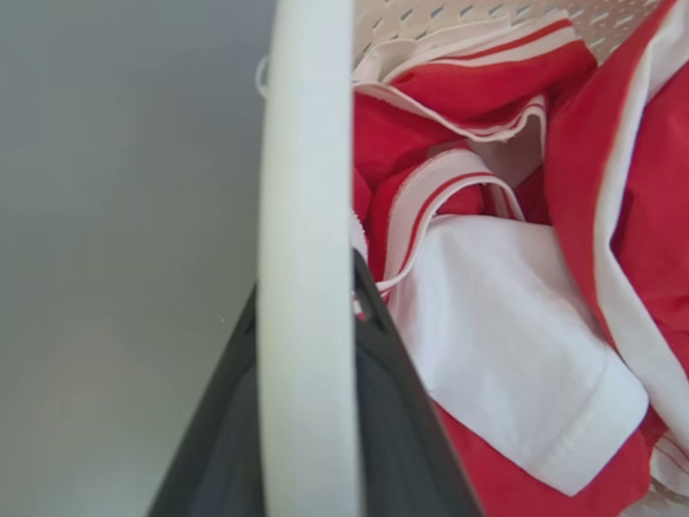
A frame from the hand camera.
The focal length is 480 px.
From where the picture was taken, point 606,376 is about 139 millimetres away.
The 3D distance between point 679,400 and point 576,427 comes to 44 millimetres.
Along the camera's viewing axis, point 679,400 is 159 millimetres out.
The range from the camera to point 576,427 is 141 millimetres.
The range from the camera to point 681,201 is 149 millimetres.
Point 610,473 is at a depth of 152 millimetres.
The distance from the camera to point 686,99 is 154 millimetres.
